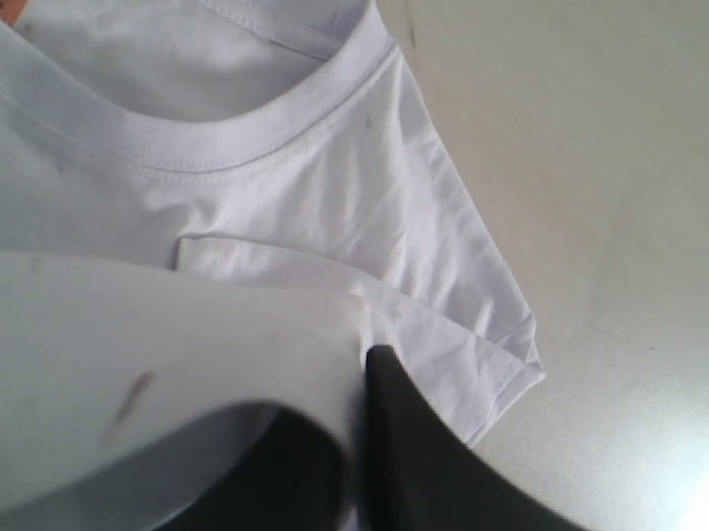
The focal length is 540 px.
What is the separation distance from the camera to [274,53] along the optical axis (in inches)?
8.00

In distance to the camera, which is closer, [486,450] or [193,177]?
[193,177]

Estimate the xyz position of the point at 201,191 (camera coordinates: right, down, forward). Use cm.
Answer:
(-5.2, -1.7, 18.7)

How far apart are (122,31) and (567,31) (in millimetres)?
209

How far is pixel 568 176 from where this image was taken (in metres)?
0.28

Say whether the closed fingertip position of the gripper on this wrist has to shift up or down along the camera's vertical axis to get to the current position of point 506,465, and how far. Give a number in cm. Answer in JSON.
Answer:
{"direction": "down", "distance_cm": 7.5}

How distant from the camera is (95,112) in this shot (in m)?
0.17

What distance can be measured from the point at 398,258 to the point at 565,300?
10.8cm

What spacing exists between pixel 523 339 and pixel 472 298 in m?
0.03

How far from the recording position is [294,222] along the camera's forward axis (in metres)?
0.21

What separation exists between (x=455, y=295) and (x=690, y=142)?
0.626 feet

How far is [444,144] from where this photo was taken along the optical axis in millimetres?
243

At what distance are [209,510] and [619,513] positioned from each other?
12.79 inches

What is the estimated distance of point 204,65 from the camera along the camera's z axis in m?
0.19

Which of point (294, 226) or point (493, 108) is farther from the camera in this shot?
point (493, 108)

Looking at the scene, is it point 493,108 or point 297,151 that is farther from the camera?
point 493,108

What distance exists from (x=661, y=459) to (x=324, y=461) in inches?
13.03

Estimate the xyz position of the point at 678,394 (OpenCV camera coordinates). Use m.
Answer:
(0.197, 0.092, 0.333)

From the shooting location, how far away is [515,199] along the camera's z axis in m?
0.27

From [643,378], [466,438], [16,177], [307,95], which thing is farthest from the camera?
[643,378]

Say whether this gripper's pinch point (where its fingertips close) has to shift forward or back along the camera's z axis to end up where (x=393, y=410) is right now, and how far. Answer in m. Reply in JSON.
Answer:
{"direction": "back", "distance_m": 0.031}

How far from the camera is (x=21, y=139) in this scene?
6.58 inches

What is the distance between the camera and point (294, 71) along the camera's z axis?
0.21m

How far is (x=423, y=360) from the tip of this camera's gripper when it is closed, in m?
0.12

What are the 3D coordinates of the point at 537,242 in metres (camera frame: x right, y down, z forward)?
(0.093, 0.000, 0.273)

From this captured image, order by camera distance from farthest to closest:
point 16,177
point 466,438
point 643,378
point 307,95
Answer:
point 643,378 > point 466,438 > point 307,95 > point 16,177

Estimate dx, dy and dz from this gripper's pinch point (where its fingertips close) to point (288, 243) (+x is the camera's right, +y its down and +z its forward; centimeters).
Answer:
(-2.6, -3.3, 9.0)
